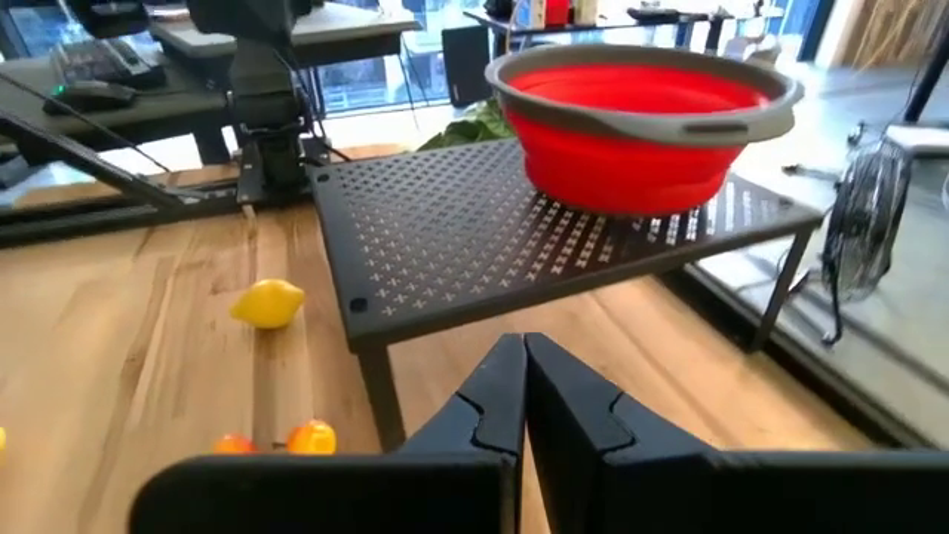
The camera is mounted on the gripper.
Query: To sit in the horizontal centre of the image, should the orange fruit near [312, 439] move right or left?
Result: Right.
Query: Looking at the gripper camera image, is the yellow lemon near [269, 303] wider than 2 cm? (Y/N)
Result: Y.
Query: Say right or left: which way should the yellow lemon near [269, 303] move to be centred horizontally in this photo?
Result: Right.
